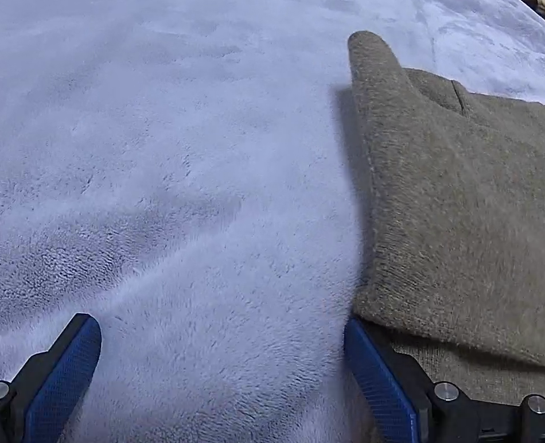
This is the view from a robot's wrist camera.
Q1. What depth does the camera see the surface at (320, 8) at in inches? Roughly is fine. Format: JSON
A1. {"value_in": 10}

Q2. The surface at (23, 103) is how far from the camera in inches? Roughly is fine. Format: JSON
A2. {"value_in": 6}

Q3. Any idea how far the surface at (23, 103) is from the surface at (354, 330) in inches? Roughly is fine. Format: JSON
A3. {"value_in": 7}

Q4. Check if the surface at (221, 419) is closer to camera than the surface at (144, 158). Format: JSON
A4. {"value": true}

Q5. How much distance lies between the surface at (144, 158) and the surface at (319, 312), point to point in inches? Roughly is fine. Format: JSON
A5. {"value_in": 4}

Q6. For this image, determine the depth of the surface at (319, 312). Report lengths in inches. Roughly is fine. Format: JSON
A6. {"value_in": 4}

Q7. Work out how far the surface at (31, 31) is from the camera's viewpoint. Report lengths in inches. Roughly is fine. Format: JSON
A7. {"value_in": 7}

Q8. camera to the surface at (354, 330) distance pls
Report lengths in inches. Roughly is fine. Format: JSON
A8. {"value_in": 4}

